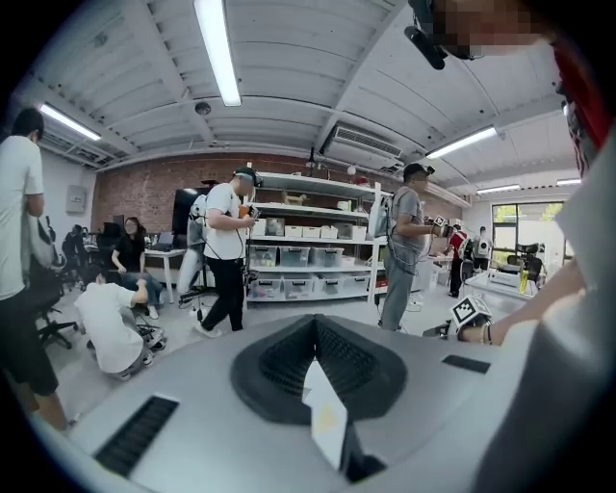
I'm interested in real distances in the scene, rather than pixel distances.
point-to-point distance pixel (x=216, y=129)–pixel (x=332, y=237):
8.9 ft
range to pixel (x=399, y=172):
8.6 ft
pixel (x=216, y=129) camera distance:
6.1 ft
nearest pick (pixel (x=281, y=302), pixel (x=428, y=199)):
Pixel (x=281, y=302)
dist pixel (x=399, y=172) to pixel (x=281, y=302):
11.2 ft
pixel (x=332, y=237) depth estimate:
6.6 ft
pixel (x=276, y=318) depth:
5.5 ft
